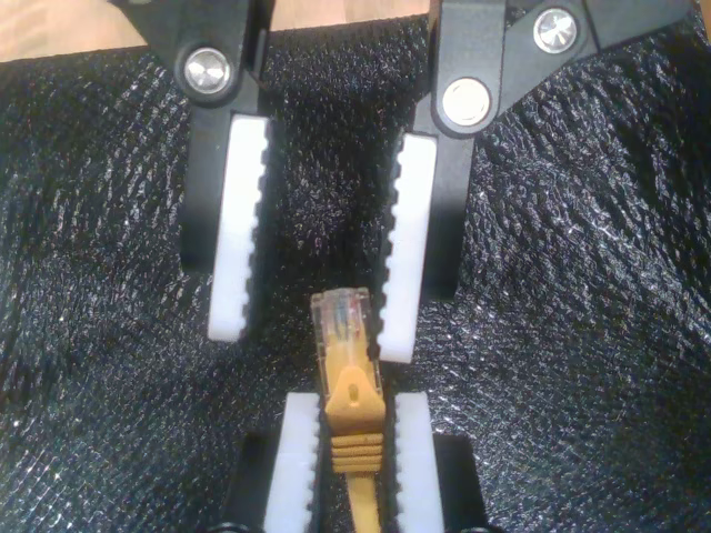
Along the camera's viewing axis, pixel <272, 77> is 47.9 centimetres out.
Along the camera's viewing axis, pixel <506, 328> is 43.8 centimetres out.
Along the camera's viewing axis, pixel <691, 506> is 41.4 centimetres out.
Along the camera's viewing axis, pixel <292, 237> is 45.6 centimetres out.
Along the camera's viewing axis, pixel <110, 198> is 46.4 centimetres out.
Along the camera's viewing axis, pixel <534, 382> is 43.1 centimetres out.
